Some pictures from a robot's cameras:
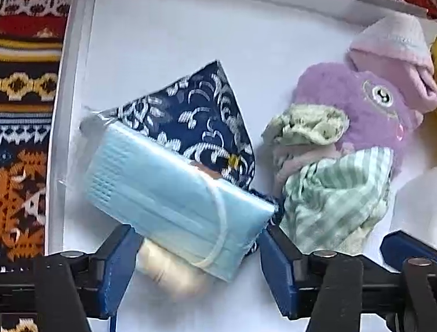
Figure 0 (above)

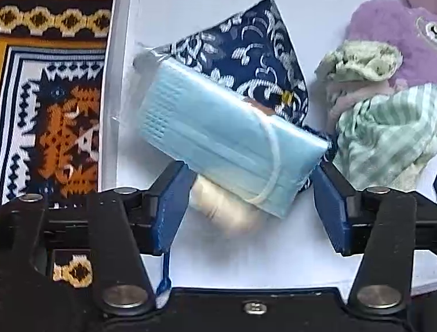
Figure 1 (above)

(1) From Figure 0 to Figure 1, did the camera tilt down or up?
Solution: down
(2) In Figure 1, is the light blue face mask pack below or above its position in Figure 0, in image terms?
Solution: above
